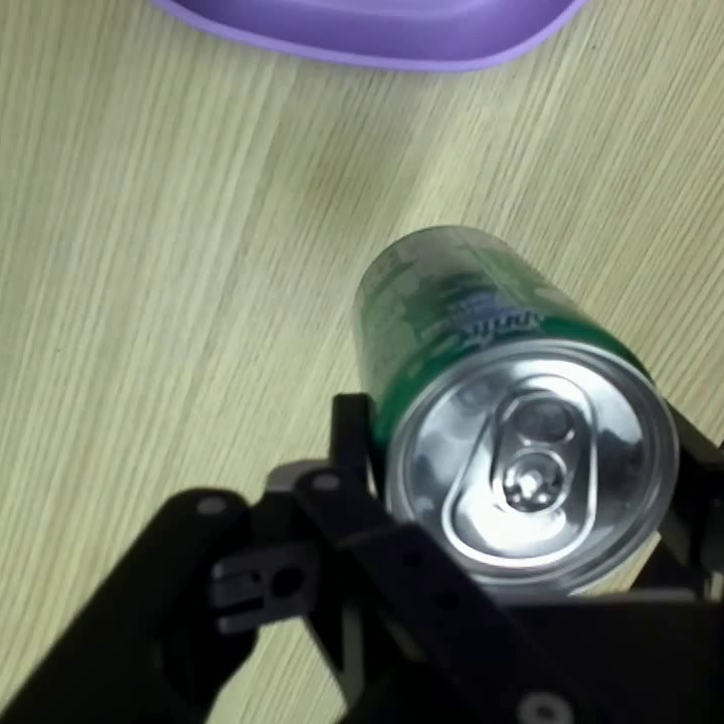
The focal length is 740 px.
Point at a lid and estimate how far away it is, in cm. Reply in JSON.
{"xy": [531, 461], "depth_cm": 13.8}
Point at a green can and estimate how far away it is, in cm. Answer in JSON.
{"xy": [522, 420], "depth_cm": 13.6}
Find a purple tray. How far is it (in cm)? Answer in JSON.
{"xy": [432, 36], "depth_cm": 26.3}
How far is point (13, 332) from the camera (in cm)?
29.2
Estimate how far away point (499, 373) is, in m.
0.13
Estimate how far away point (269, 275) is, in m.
0.30
